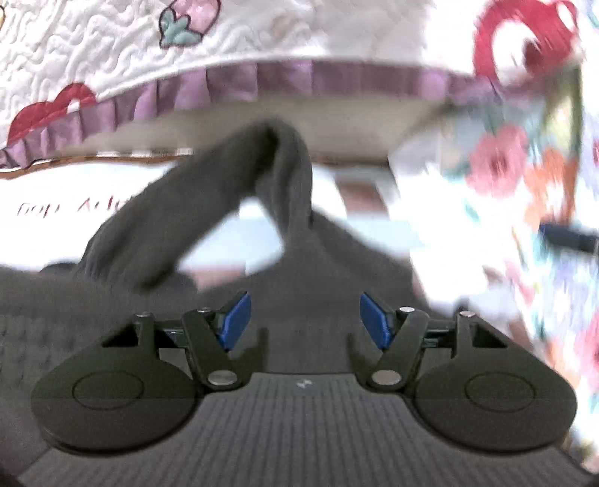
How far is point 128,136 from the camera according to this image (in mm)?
292

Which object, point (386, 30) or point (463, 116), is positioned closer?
point (386, 30)

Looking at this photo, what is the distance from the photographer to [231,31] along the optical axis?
0.22 metres

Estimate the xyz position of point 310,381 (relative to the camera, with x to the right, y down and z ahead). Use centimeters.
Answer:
(0.2, 3.4, 6.1)

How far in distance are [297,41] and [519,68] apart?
28.8 cm

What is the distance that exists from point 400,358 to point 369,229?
244 millimetres

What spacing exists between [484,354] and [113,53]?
1.207ft

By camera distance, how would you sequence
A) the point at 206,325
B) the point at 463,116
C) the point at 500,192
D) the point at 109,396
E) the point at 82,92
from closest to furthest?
the point at 109,396
the point at 206,325
the point at 82,92
the point at 463,116
the point at 500,192

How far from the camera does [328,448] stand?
0.133ft

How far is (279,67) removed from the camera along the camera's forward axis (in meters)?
0.26

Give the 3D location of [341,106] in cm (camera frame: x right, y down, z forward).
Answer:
(4.6, -15.9, 32.1)

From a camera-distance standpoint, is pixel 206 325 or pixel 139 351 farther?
pixel 206 325

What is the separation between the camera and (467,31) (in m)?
0.22

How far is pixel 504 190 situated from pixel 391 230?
0.29m

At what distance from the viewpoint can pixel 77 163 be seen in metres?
0.25

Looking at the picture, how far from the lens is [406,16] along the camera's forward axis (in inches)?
8.65

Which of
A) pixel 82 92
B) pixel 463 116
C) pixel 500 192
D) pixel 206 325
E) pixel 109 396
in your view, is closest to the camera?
pixel 109 396

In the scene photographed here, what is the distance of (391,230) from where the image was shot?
0.31m

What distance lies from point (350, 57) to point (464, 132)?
222 mm

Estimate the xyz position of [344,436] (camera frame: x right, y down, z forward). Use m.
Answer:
(0.008, 0.038, 0.043)

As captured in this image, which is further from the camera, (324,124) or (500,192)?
(500,192)

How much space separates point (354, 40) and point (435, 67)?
0.335 feet

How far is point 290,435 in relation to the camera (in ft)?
0.14
